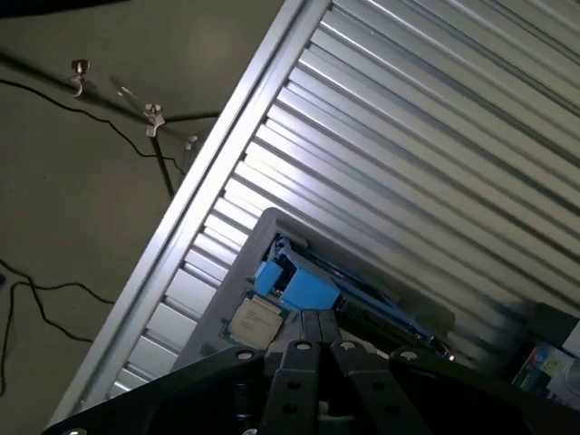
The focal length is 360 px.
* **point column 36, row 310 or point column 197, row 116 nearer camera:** Point column 197, row 116.
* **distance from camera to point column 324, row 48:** 330 millimetres.
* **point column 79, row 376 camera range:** 350 millimetres.
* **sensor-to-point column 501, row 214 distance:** 344 millimetres.
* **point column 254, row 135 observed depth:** 337 millimetres.
